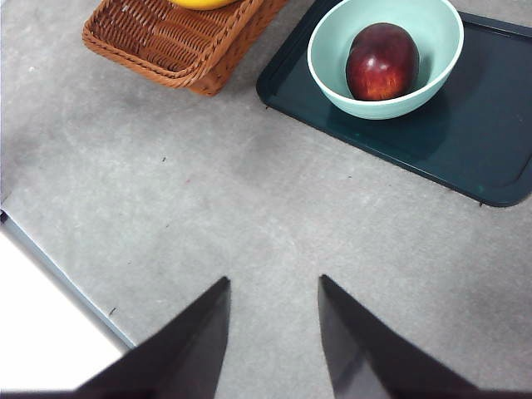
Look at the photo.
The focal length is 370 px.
What's the left-right separation from the fingertips to the plum? [cm] 8.5 right
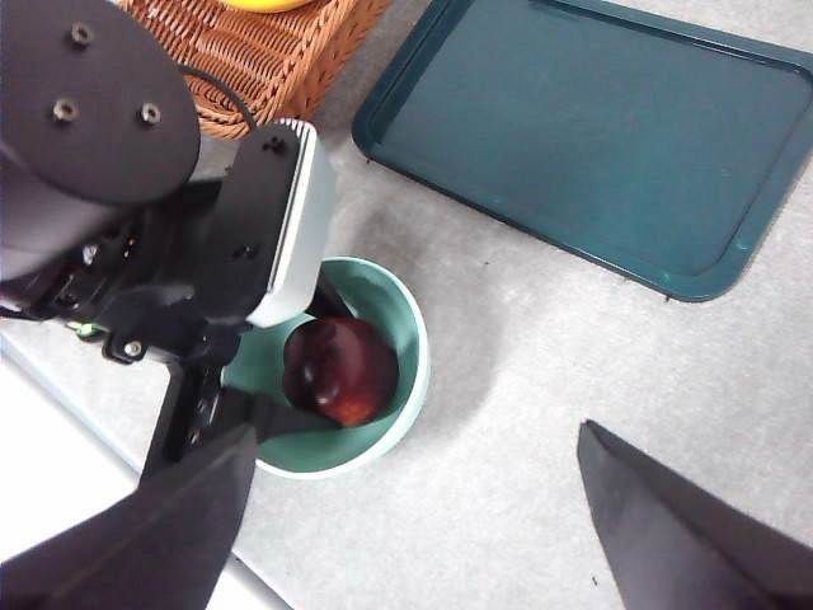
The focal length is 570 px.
What's the left-right separation from the fingertips to the bowl seen at (404,334)? [cm] 0.7 left
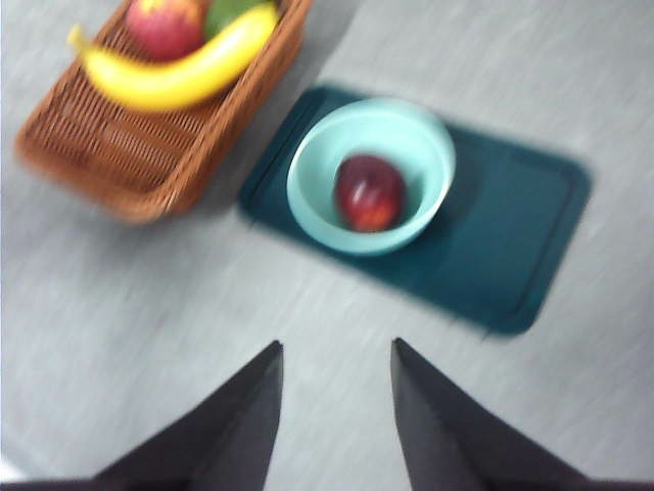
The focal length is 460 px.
What's the left-right separation from the fingertips to the teal bowl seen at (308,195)? [cm] 2.1 left
